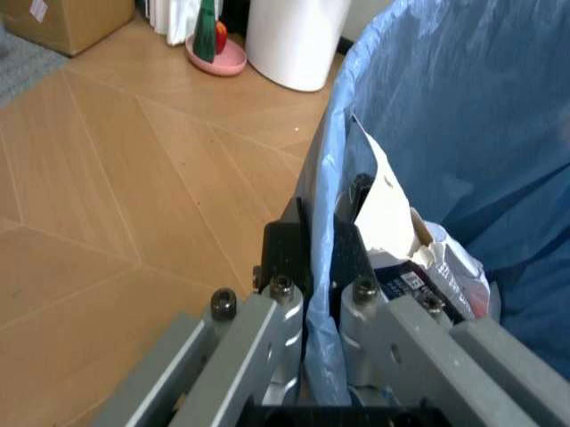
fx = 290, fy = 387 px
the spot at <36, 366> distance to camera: 377 millimetres
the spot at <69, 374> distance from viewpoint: 381 millimetres
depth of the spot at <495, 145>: 181 millimetres
